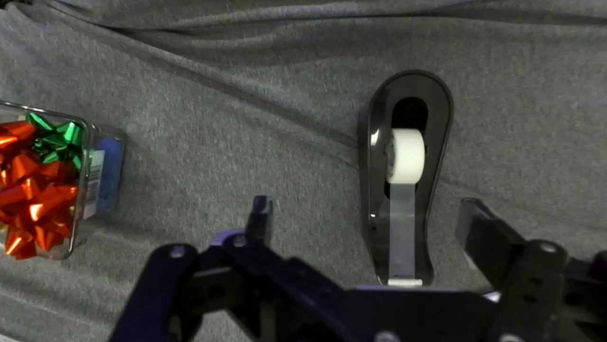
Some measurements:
<question>How far away from the viewer does the surface at (109, 57) sit in centimeters?</question>
<answer>31.4 centimeters.</answer>
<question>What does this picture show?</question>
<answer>A robot gripper is over a gray cloth with a black tape dispenser on it and a clear container of red and green gift bows at the left.</answer>
<question>At what distance from the camera does the gray tablecloth at pixel (237, 119) appear in centimeters?</question>
<answer>32.4 centimeters.</answer>
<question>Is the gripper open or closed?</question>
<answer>It is open.</answer>
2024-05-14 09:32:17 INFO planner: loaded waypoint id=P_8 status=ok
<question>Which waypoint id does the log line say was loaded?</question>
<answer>P_8</answer>
